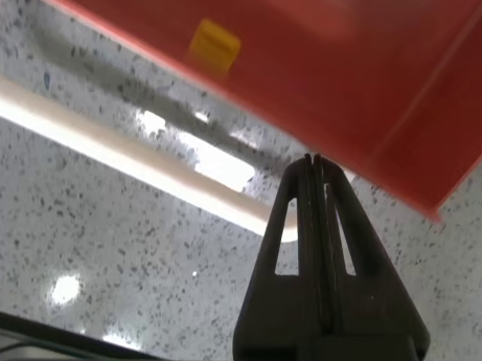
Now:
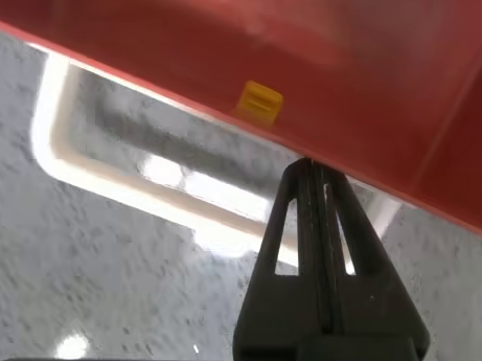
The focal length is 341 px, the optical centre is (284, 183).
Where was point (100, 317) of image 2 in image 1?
[92, 238]
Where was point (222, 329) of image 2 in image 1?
[220, 255]
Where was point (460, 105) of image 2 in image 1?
out of view
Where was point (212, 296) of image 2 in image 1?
[211, 220]
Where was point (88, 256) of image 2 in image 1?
[76, 171]
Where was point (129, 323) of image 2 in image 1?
[122, 246]
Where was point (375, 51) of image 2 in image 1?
out of view
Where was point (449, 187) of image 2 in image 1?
[477, 103]
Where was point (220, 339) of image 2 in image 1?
[217, 265]
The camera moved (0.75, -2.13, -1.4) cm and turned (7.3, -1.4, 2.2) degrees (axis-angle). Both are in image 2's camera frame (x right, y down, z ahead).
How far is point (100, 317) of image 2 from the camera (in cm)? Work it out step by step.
In image 1: (92, 238)
Lens distortion: small
Without the rotation = (92, 238) rotated by (-7.3, 1.4, -2.2) degrees = (100, 290)
Parallax in y = 290 - 317 = -27 px
Pixels from centre = 290 - 183 = 107 px
Depth = (focal length × move down - pixels from centre × move ahead) / parallax = (341 × (-2.13) - 107 × (-1.4)) / (-27) = (-726.33 - (-149.8)) / (-27) = -576.53 / (-27) = 21.4 cm
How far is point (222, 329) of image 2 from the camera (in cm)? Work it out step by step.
In image 1: (220, 255)
Lens distortion: small
Without the rotation = (220, 255) rotated by (-7.3, 1.4, -2.2) degrees = (230, 304)
Parallax in y = 304 - 329 = -25 px
Pixels from centre = 304 - 183 = 121 px
Depth = (focal length × move down - pixels from centre × move ahead) / parallax = (341 × (-2.13) - 121 × (-1.4)) / (-25) = (-726.33 - (-169.4)) / (-25) = -556.93 / (-25) = 22.3 cm
